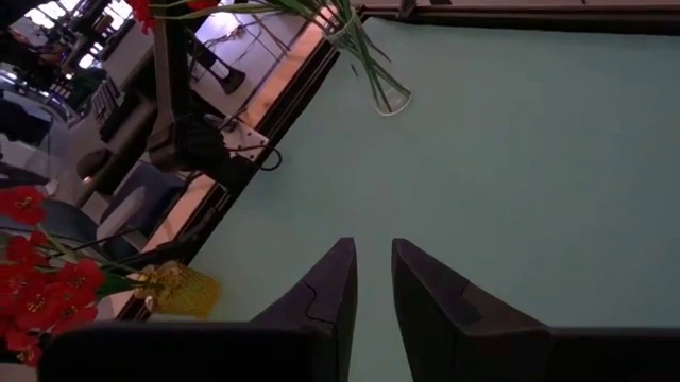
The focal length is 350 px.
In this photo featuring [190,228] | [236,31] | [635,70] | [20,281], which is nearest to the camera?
[20,281]

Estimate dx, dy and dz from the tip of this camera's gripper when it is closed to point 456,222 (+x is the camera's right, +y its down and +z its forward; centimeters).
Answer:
(10.6, 1.1, 24.3)

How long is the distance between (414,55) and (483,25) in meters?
0.097

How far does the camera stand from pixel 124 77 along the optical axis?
0.906 m

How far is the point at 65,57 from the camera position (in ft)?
9.513

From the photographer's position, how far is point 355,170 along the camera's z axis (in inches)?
18.25

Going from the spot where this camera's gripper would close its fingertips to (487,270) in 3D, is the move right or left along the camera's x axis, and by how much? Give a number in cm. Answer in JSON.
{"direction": "right", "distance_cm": 12.1}

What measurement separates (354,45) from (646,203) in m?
0.320

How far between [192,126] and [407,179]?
0.326 meters

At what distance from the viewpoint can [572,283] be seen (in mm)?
273

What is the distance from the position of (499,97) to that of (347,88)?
242 mm

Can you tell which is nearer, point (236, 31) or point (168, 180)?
point (168, 180)

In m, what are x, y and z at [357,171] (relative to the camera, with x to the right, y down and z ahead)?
(0.020, -0.029, 0.460)

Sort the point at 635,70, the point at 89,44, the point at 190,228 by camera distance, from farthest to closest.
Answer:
the point at 89,44, the point at 190,228, the point at 635,70

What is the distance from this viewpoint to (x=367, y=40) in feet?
1.336

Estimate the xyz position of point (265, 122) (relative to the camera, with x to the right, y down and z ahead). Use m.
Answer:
(-0.142, -0.130, 0.633)

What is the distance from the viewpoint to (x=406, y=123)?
0.451 m

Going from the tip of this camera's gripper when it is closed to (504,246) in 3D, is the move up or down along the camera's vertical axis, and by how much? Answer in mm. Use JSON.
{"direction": "down", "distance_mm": 30}

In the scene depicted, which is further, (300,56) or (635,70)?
(300,56)

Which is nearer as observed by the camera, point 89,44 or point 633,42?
point 633,42

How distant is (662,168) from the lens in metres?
0.275

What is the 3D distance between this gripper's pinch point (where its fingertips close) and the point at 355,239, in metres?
0.306

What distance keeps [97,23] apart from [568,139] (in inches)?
139.66

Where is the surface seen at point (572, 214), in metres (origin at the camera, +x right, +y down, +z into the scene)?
(0.198, 0.019, 0.296)

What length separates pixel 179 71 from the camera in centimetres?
50.9

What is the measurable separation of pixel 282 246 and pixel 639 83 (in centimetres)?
42.9

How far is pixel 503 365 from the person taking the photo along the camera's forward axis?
1.78 inches
